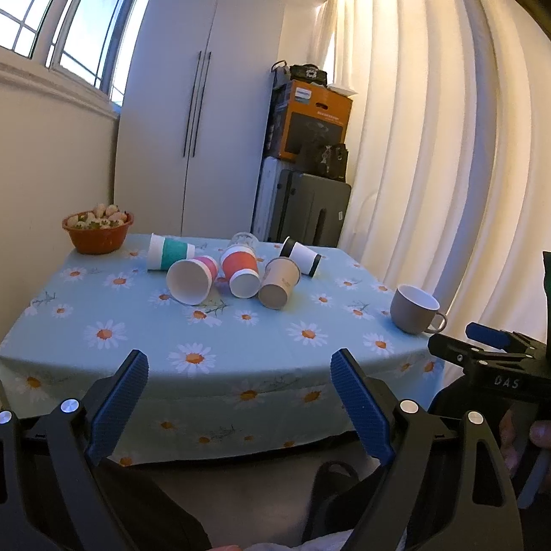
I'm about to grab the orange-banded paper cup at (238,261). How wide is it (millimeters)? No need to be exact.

approximately 61 mm

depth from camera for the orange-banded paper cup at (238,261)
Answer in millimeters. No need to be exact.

approximately 473 mm

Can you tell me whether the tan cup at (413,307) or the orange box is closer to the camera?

the tan cup

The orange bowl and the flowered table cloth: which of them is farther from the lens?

the orange bowl

